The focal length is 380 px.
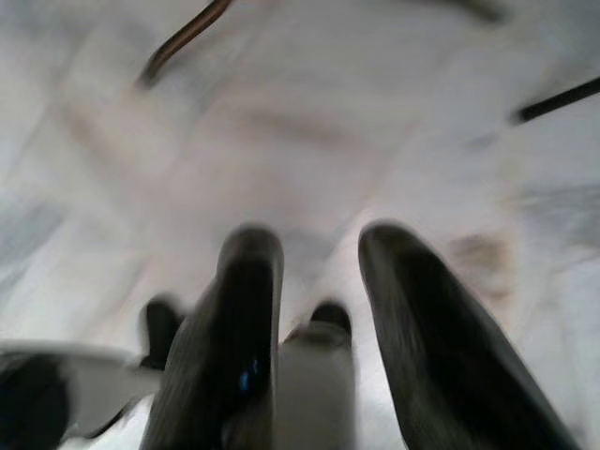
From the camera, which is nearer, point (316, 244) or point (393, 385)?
point (393, 385)

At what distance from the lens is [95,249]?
2.234 ft

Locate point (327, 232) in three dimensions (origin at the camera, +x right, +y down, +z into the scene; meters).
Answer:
(0.045, 0.020, 0.665)

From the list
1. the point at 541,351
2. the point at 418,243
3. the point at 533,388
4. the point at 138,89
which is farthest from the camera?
the point at 138,89

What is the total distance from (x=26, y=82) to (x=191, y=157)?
1.450 ft

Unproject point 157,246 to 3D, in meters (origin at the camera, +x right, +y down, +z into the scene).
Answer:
(-0.257, 0.046, 0.677)

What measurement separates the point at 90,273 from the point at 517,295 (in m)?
0.747

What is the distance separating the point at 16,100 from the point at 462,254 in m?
0.946

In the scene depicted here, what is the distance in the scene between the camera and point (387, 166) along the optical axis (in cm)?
68.2

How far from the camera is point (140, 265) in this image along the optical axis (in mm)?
672

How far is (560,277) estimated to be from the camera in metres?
0.641

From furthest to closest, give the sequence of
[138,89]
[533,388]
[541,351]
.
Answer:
[138,89] > [541,351] > [533,388]

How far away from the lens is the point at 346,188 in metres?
0.677

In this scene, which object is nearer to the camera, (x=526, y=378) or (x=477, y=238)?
(x=526, y=378)

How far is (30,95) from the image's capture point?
0.799 m

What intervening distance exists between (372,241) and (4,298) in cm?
81.6

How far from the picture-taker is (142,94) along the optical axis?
0.743 meters

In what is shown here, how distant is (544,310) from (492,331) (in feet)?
2.288

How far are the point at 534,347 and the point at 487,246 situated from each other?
7.26 inches

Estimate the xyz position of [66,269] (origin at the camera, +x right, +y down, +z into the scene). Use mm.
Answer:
(-425, 88, 678)

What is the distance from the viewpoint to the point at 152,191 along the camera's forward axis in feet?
2.275

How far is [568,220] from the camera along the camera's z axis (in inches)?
25.63

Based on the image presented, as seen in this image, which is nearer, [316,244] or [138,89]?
[316,244]
